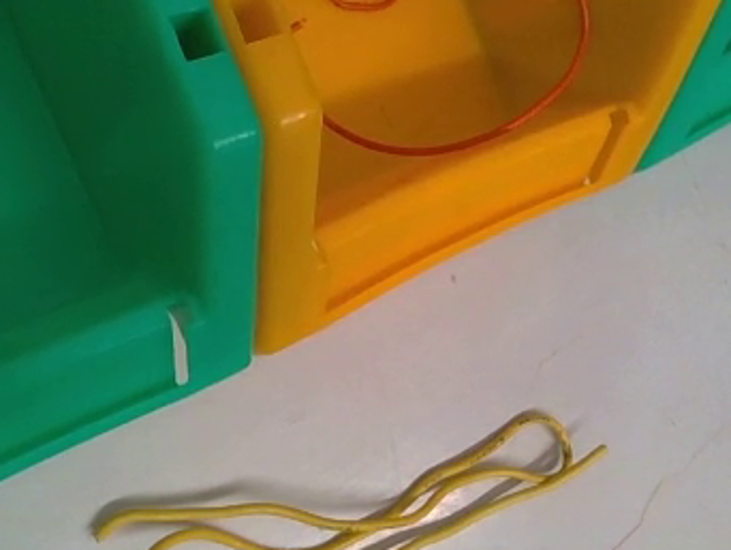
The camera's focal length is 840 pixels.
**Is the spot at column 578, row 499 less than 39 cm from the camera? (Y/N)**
Y.

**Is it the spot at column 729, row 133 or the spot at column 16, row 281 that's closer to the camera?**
The spot at column 16, row 281.

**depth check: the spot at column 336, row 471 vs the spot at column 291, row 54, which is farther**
The spot at column 336, row 471.

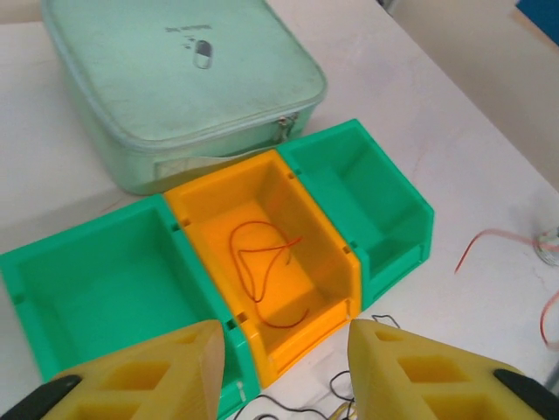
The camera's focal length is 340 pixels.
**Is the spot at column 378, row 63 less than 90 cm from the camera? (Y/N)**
Y.

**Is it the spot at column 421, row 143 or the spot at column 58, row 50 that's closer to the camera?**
The spot at column 58, row 50.

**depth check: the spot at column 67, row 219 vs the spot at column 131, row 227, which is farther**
The spot at column 67, row 219.

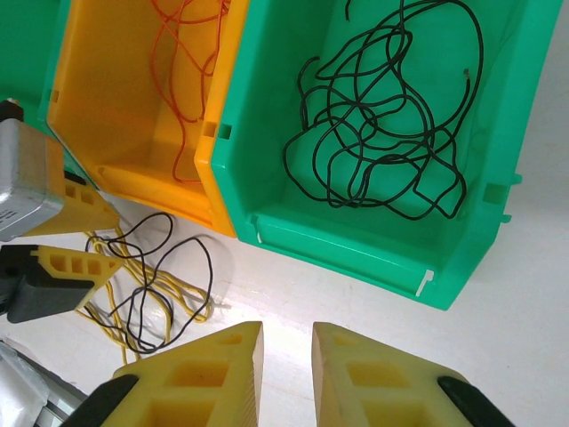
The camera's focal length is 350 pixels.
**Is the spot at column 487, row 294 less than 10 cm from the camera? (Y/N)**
N.

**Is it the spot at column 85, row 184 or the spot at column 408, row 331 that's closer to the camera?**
The spot at column 408, row 331.

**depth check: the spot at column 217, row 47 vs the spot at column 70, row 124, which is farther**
The spot at column 217, row 47.

